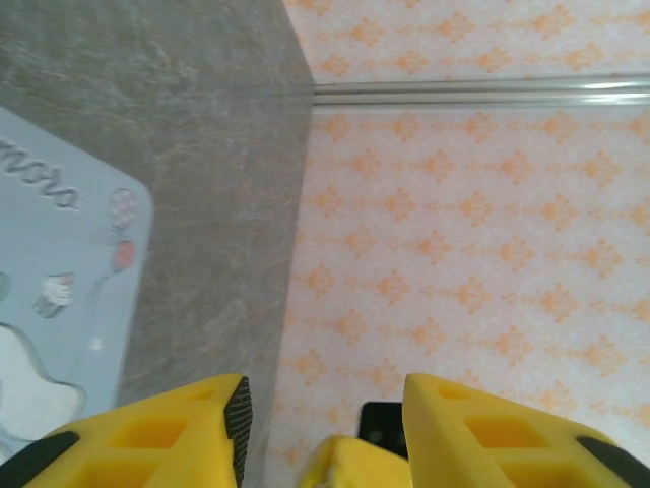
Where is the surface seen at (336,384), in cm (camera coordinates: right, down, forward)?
(2.7, 22.6, 64.6)

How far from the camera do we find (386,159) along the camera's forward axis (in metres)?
0.707

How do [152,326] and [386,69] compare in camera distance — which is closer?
[152,326]

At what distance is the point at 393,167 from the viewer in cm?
70.1

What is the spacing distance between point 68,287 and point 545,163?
695 mm

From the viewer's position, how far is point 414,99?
688 mm

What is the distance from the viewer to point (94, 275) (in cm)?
15.3

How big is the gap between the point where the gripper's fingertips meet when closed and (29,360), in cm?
10.3

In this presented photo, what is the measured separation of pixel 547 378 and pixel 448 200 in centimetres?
30.8

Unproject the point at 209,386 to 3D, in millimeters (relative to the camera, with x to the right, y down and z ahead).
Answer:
(-23, 30, 84)

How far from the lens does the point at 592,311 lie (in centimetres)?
58.9

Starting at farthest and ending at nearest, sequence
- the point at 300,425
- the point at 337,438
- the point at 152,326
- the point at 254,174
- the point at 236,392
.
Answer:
1. the point at 300,425
2. the point at 254,174
3. the point at 152,326
4. the point at 337,438
5. the point at 236,392

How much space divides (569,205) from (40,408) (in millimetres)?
701

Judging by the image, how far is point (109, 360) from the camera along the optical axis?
164 millimetres

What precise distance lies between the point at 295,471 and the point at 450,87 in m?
0.679

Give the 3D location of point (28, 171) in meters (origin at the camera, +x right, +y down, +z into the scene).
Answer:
(-0.091, -0.023, 0.124)

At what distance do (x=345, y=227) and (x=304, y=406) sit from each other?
0.306 metres

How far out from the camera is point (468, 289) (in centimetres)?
63.3

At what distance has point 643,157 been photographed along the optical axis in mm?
613

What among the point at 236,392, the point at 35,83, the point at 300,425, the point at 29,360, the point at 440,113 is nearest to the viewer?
the point at 236,392

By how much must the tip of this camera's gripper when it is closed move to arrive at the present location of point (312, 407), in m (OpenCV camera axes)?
(-0.014, 0.228, 0.553)

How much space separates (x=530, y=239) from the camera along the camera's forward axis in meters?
0.627

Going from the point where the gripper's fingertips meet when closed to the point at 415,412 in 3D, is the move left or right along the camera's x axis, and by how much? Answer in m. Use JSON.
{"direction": "right", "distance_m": 0.019}

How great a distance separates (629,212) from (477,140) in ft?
0.824

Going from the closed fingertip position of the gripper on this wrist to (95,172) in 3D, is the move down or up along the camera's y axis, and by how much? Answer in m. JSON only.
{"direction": "up", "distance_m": 0.062}

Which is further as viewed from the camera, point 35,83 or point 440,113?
point 440,113

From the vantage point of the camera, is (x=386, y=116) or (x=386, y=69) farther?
(x=386, y=116)
